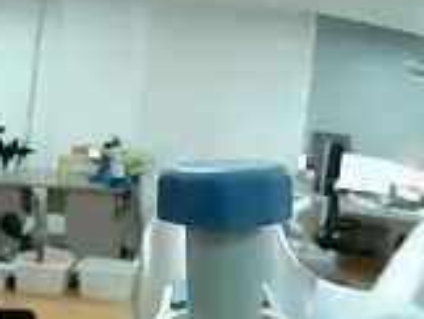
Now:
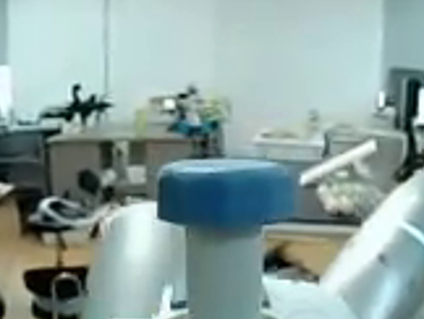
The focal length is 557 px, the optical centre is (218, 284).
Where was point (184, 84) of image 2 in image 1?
[109, 135]
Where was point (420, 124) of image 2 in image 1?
[340, 187]
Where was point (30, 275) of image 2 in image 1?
out of view
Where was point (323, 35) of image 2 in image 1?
[250, 95]
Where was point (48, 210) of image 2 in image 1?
out of view
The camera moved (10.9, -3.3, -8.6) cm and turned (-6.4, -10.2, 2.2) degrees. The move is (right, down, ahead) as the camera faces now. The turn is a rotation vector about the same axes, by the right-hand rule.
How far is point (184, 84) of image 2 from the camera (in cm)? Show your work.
Match in image 1: (109, 135)
Lens distortion: too large to triangulate
Depth ≈ 505.1 cm
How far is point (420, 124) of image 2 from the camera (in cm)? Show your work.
Match in image 1: (340, 187)
Lens distortion: too large to triangulate
Depth ≈ 477.1 cm
